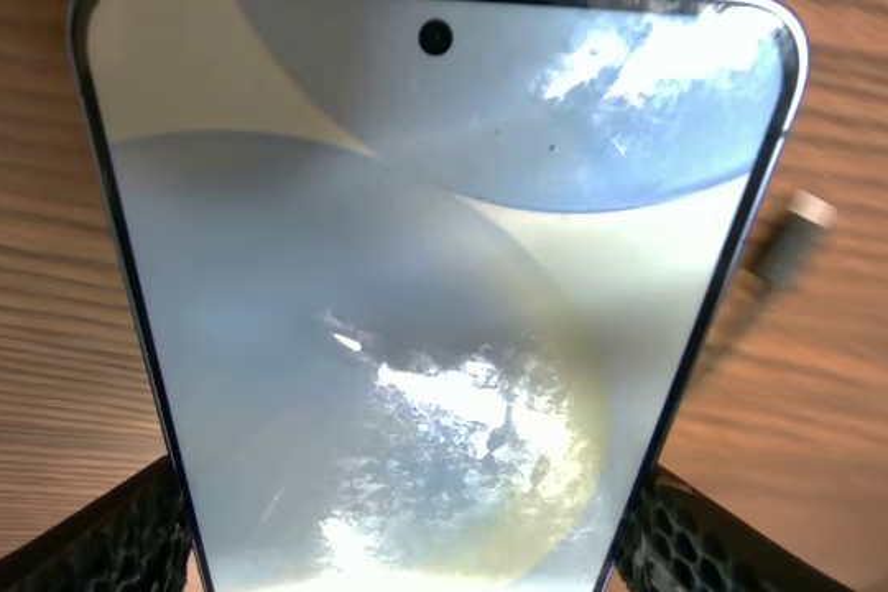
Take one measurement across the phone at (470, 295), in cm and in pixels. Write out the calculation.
Actual size ≈ 7.4 cm
Edges: (130, 295), (719, 295)
Size in pixels = 719 − 130 = 589 px
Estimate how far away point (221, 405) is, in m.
0.08
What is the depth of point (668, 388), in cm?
7.4
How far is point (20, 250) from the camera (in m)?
0.12
